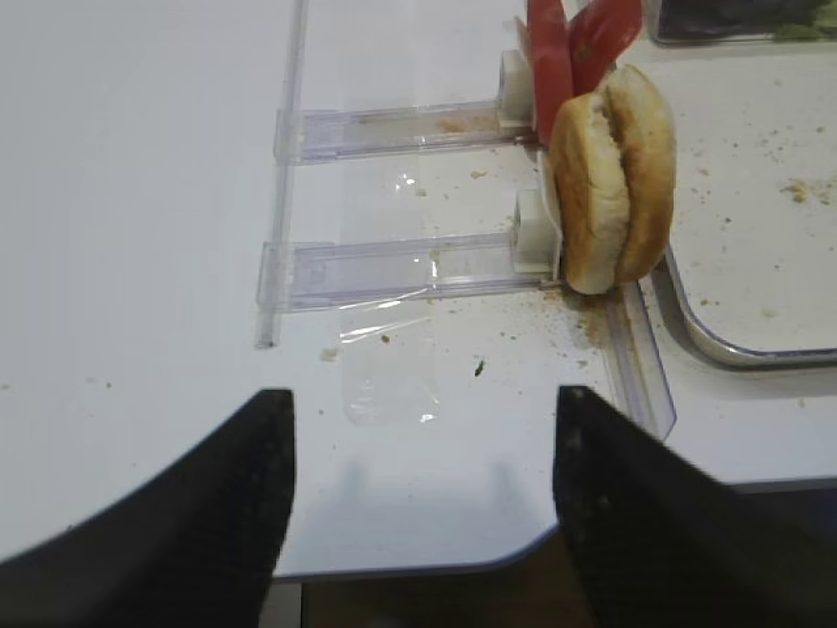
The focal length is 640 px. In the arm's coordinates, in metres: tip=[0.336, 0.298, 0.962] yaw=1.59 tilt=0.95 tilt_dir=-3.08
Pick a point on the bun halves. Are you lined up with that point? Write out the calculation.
Bun halves: at (614, 177)
Spot straight below the gripper: (442, 572)
Offset right in the image ≈ 0.071 m
Offset up in the image ≈ 0.127 m
Image right, in the arm's axes = (cos(yaw), sin(yaw)) = (cos(1.59), sin(1.59)) = (-0.019, 1.000)
Image up, in the arm's axes = (-sin(yaw), cos(yaw)) = (-1.000, -0.019)
Move = offset right * image right + offset up * image up = 0.071 * (-0.019, 1.000) + 0.127 * (-1.000, -0.019) = (-0.128, 0.069) m
Target = tip + move = (0.336, 0.298) + (-0.128, 0.069) = (0.208, 0.367) m
Length of the move = sqrt((-0.128)^2 + 0.069^2) = 0.145 m
Lined up (within 0.02 m)? 0.145 >= 0.02, so no
